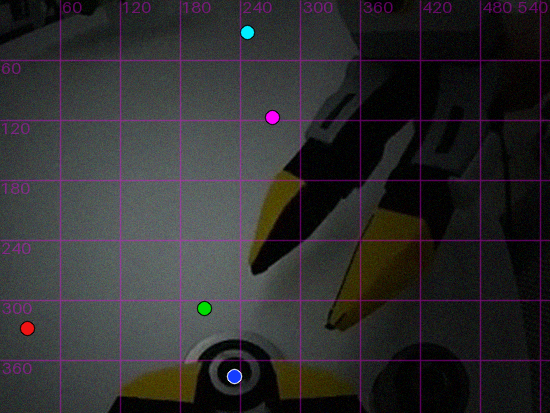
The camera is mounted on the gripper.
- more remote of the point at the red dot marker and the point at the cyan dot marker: the point at the cyan dot marker
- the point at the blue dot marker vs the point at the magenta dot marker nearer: the point at the blue dot marker
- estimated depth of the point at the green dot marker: 163 mm
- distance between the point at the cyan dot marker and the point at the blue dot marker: 625 mm
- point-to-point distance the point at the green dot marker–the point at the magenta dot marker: 210 mm
